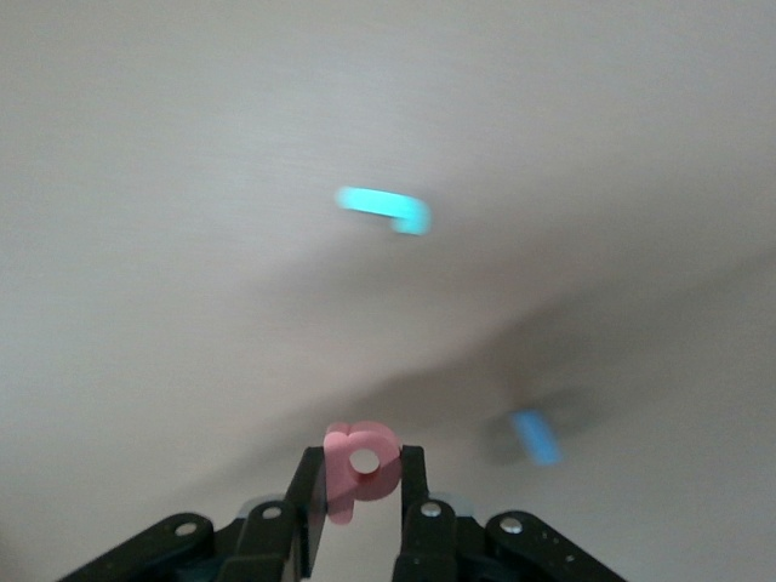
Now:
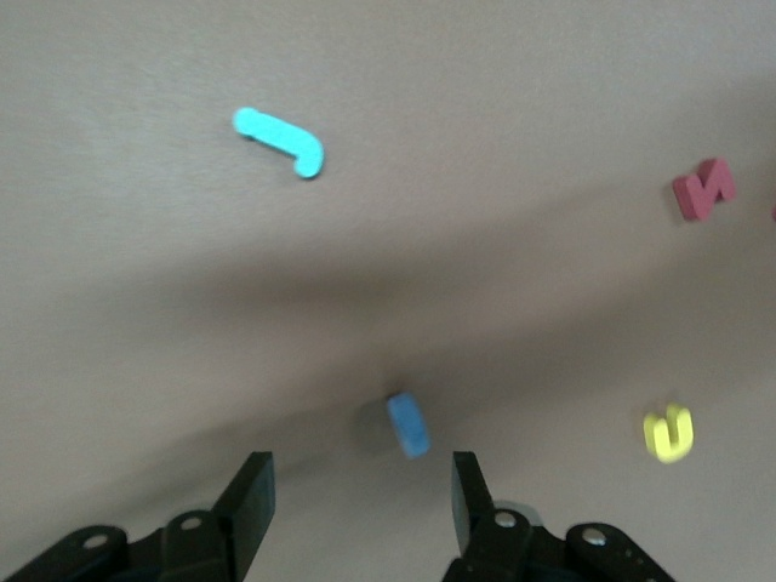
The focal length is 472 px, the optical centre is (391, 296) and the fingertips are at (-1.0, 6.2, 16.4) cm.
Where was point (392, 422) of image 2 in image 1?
[516, 434]
